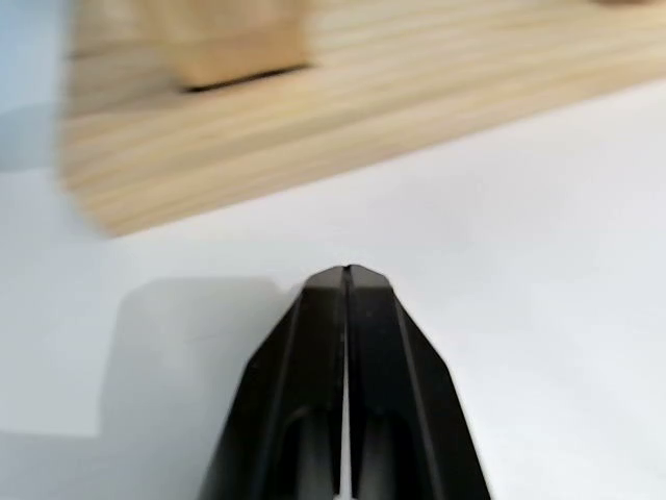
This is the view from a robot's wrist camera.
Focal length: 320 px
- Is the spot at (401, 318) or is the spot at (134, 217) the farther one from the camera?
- the spot at (134, 217)
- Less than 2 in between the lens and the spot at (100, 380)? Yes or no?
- no
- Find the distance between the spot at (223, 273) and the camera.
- about 4.2 in
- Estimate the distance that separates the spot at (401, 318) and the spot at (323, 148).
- about 3.2 in
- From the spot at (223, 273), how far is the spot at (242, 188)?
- about 1.4 in
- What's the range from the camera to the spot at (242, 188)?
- about 4.7 in
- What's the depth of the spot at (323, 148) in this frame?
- about 4.8 in
